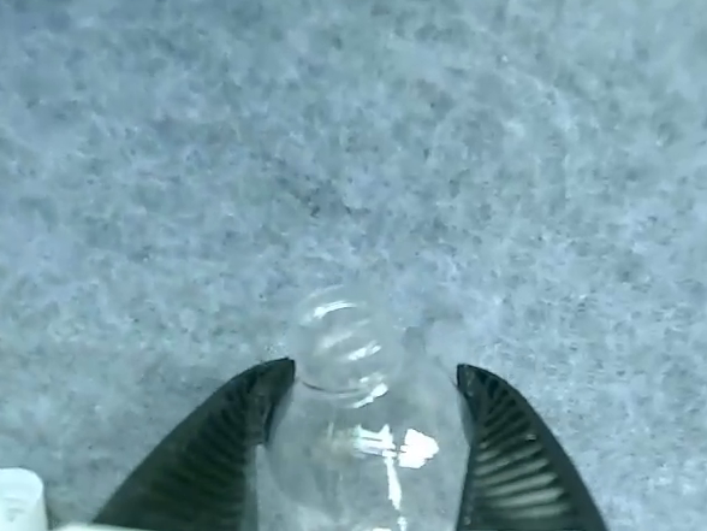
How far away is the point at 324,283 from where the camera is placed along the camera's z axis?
5.05 inches

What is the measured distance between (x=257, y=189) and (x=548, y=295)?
7.5cm

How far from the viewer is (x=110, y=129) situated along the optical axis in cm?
11.7

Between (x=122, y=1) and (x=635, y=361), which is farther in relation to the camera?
(x=635, y=361)

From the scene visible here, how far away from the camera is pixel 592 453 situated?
0.477 feet

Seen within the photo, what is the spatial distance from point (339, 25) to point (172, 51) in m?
0.04

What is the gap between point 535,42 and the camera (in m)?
0.12

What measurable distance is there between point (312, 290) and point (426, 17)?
6.5 centimetres

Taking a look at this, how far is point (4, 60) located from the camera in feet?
0.37

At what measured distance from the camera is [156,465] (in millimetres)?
88

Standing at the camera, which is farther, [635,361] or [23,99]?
[635,361]

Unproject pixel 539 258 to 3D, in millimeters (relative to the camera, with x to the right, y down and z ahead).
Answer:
(45, -2, 131)

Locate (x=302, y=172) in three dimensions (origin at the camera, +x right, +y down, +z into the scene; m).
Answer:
(-0.011, -0.021, 0.122)

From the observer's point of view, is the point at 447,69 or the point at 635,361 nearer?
the point at 447,69

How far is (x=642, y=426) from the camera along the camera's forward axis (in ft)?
0.47

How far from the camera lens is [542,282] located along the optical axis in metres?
0.13

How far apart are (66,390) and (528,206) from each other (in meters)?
0.12

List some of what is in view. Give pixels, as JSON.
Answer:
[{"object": "clear bottle", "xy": [348, 406]}]
